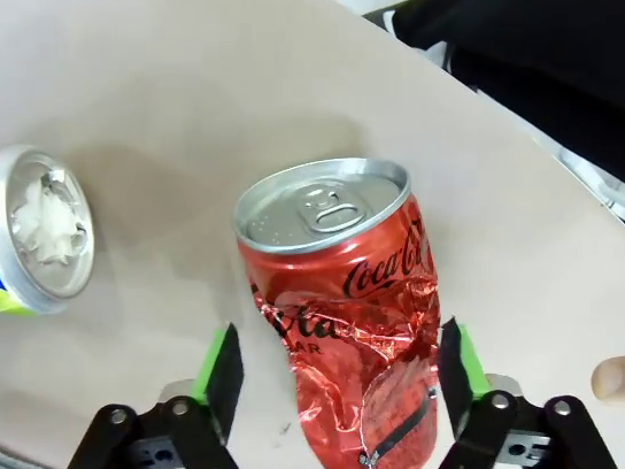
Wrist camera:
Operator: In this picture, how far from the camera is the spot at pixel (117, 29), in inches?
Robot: approximately 4.3 inches
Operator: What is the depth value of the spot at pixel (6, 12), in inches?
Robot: approximately 3.8 inches
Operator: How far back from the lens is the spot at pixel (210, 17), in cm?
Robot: approximately 11.3 centimeters
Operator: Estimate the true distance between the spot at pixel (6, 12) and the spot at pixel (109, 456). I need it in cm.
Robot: approximately 13.8 centimeters
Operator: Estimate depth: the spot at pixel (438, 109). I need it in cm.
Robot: approximately 13.7 centimeters
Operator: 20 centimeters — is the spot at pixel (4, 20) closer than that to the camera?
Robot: yep
